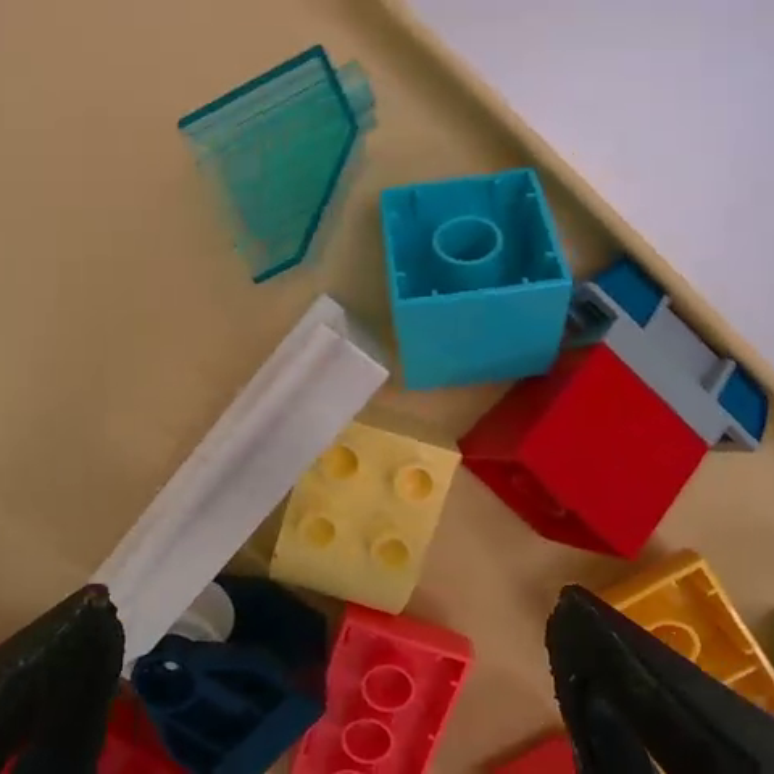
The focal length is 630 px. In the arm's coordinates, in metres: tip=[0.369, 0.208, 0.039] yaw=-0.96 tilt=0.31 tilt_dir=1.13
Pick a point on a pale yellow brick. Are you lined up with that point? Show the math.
Pale yellow brick: pixel (365, 515)
Going straight down, the gripper lands at: (362, 517)
Gap right in the image ≈ 0.001 m
Gap up in the image ≈ 0.001 m
Image right, in the arm's axes = (cos(yaw), sin(yaw)) = (cos(-0.96), sin(-0.96)) = (0.574, -0.819)
Image up, in the arm's axes = (-sin(yaw), cos(yaw)) = (0.819, 0.574)
Move = gap right × image right + gap up × image up = 0.001 × (0.574, -0.819) + 0.001 × (0.819, 0.574) = (0.001, 0.000) m
New position = tip + move = (0.369, 0.208) + (0.001, 0.000) = (0.370, 0.208) m
Length of the move = √(0.001² + 0.000²) = 0.001 m
Lined up (within 0.02 m)? 0.001 < 0.02, so yes
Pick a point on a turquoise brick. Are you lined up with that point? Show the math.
Turquoise brick: pixel (473, 274)
Going straight down, the gripper lands at: (362, 517)
Gap right in the image ≈ 0.021 m
Gap up in the image ≈ 0.051 m
Image right, in the arm's axes = (cos(yaw), sin(yaw)) = (cos(-0.96), sin(-0.96)) = (0.574, -0.819)
Image up, in the arm's axes = (-sin(yaw), cos(yaw)) = (0.819, 0.574)
Move = gap right × image right + gap up × image up = 0.021 × (0.574, -0.819) + 0.051 × (0.819, 0.574) = (0.054, 0.012) m
New position = tip + move = (0.369, 0.208) + (0.054, 0.012) = (0.423, 0.220) m
Length of the move = √(0.054² + 0.012²) = 0.055 m
Lined up (within 0.02 m)? 0.055 ≥ 0.02, so no
